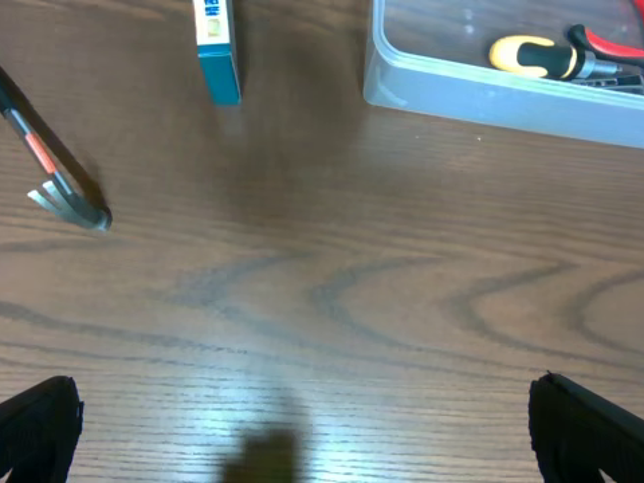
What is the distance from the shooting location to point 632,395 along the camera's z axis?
361mm

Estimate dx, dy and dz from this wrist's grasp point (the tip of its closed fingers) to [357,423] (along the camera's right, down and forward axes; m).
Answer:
(0.029, 0.106, 0.239)

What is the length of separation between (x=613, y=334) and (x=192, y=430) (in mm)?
348

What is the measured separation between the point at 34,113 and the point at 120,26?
0.10m

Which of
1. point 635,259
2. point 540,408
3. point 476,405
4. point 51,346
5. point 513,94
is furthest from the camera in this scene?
point 635,259

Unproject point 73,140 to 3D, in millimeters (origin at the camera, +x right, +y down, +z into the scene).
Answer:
(-190, -78, 329)

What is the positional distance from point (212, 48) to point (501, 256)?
0.27 metres

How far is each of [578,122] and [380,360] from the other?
234 mm

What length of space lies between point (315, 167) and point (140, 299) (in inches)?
6.64

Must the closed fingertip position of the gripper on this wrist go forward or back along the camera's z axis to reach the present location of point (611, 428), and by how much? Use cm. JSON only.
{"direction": "back", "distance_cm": 2.2}

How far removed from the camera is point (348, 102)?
1.165 feet

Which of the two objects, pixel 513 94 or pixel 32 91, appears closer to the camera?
pixel 513 94

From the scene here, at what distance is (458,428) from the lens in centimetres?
34.3

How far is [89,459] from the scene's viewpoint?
1.021 ft

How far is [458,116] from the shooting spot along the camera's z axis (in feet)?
1.16

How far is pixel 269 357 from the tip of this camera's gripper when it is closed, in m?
0.24

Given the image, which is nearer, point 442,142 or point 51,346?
point 51,346

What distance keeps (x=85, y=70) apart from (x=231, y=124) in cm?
12.0

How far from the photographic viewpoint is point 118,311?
322 mm

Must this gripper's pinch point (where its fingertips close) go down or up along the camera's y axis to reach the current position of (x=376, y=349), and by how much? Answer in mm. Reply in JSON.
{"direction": "down", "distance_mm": 50}

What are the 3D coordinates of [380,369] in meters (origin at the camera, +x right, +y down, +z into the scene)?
(0.045, 0.100, 0.340)

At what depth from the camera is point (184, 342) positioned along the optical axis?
1.067 feet

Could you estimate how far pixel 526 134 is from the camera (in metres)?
0.37

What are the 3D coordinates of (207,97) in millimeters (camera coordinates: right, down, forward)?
(-91, -114, 343)

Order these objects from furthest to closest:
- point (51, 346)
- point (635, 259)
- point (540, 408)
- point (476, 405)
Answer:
1. point (635, 259)
2. point (476, 405)
3. point (51, 346)
4. point (540, 408)

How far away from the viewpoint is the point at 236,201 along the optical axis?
339mm
